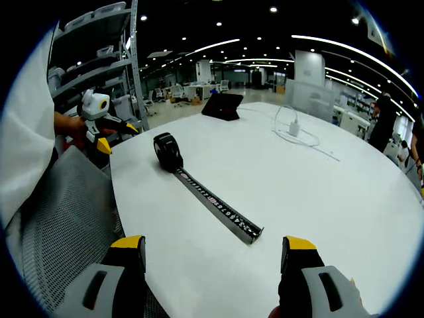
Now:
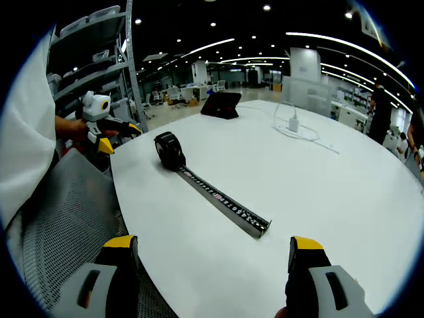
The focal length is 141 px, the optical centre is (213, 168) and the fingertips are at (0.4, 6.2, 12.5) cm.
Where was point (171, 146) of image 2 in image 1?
[169, 148]
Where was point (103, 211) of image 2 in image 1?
[100, 209]
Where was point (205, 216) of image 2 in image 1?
[199, 220]
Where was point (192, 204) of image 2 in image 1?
[187, 206]
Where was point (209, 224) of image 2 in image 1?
[202, 227]
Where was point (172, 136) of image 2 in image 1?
[170, 137]
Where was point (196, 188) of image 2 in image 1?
[192, 191]
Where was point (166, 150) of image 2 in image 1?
[164, 151]
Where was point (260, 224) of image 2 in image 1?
[253, 231]
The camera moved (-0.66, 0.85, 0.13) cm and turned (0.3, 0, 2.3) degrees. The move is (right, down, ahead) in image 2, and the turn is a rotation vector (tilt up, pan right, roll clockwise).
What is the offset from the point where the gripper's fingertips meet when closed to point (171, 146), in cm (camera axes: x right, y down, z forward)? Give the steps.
Same point in image 1: (169, 148)
Lens distortion: small
With the camera's turn undone = (169, 148) rotated by (-0.3, 0, -2.3) degrees = (168, 151)
Disparity in y = 151 - 146 = 5 px, too small to triangulate
Estimated depth ~ 30.7 cm
Right of the camera ~ -9.5 cm
Down from the camera ~ -4.9 cm
From the fingertips = (right, down, depth) - fingertips = (-9.5, -4.9, 30.7) - (0.4, 6.2, 12.5) = (-9.9, -11.1, 18.2) cm
Between the fingers? no
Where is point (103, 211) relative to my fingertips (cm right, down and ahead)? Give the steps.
Same point in image 1: (100, 209)
Lens distortion: too large to triangulate
Estimated depth ~ 22.5 cm
Right of the camera ~ -23.8 cm
Down from the camera ~ 9.2 cm
From the fingertips = (right, down, depth) - fingertips = (-23.8, 9.2, 22.5) - (0.4, 6.2, 12.5) = (-24.2, 3.0, 10.0) cm
Between the fingers? no
